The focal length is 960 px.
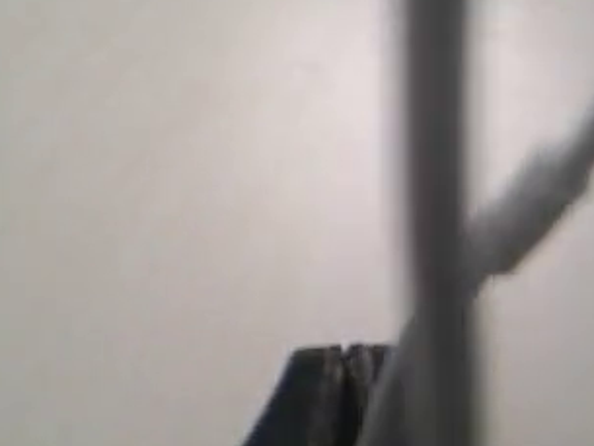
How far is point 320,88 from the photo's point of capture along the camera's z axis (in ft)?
1.84

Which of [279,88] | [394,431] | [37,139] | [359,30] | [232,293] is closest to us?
[394,431]

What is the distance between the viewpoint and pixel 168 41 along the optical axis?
0.58 meters

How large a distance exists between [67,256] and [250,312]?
9.3cm

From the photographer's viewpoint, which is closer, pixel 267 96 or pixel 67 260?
pixel 67 260

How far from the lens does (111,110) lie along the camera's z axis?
0.54 meters

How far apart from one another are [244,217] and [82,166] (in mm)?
90

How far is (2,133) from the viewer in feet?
1.69

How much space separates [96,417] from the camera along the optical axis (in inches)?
16.07

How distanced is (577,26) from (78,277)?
1.209 ft

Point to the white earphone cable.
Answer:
[435, 127]

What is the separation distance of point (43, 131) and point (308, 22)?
18.4 cm

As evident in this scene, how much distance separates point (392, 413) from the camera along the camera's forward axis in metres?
0.10

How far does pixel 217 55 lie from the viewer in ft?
1.88

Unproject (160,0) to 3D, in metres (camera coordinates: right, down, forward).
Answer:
(-0.087, -0.141, 0.607)

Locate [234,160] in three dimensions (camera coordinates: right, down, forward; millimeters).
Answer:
(-34, -34, 515)

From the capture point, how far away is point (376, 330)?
1.469 feet

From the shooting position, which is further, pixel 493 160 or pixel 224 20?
pixel 224 20
